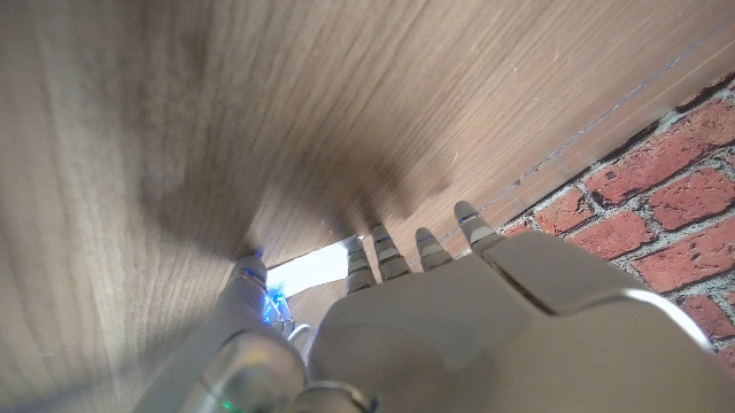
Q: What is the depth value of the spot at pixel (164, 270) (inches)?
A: Approx. 4.9 in.
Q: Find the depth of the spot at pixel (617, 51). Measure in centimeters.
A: Approx. 15.5 cm.
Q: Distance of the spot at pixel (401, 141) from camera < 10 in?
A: Yes.
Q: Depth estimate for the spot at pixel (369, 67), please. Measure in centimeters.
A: Approx. 8.7 cm.
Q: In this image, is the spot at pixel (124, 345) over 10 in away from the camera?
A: No.
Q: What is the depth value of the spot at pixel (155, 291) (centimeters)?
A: Approx. 13.6 cm.
